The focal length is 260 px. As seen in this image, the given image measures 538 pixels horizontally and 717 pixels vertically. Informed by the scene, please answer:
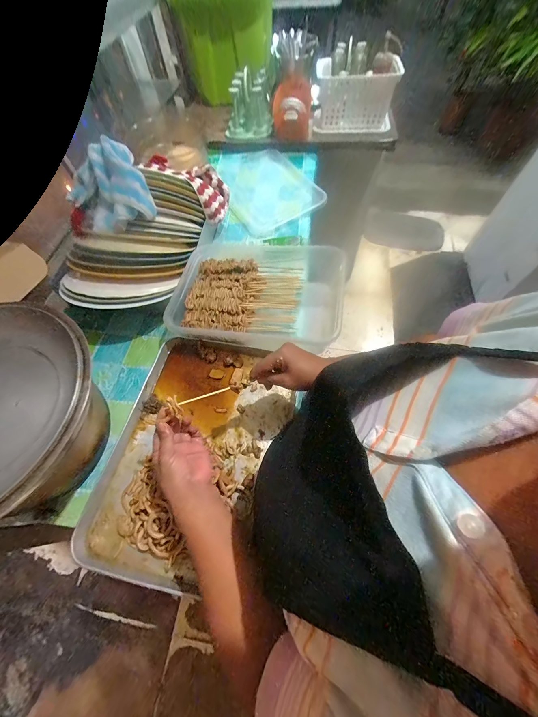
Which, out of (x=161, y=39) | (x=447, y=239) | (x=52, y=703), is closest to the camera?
(x=52, y=703)

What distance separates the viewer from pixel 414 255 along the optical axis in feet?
5.156

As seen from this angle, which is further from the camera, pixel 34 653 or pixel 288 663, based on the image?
pixel 34 653

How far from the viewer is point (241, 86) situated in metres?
0.860

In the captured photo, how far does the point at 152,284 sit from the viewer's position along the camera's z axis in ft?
1.922

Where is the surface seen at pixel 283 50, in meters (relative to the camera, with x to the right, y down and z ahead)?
(0.050, -1.073, 0.922)

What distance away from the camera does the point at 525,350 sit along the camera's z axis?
7.08 inches

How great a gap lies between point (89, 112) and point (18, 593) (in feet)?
6.440

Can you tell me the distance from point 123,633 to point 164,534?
41.81 inches

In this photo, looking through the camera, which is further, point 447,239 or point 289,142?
point 447,239

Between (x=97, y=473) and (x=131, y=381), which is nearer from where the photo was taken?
(x=97, y=473)

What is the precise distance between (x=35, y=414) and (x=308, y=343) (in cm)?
48.3

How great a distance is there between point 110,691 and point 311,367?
138.2 cm

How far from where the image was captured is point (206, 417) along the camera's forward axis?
51.1 cm

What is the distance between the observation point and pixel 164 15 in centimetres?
109.8

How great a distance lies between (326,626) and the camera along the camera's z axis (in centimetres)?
15.4

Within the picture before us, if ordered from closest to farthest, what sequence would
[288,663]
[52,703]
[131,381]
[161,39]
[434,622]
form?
1. [434,622]
2. [288,663]
3. [131,381]
4. [52,703]
5. [161,39]

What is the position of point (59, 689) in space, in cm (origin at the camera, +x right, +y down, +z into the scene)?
(-68.7, 108.3, 86.5)

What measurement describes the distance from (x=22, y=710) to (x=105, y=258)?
140.0 centimetres

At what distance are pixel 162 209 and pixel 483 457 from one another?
2.239 feet

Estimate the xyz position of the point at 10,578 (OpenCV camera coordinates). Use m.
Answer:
(-0.999, 0.852, 1.021)

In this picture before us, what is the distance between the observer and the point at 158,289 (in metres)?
0.589

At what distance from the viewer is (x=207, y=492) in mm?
346
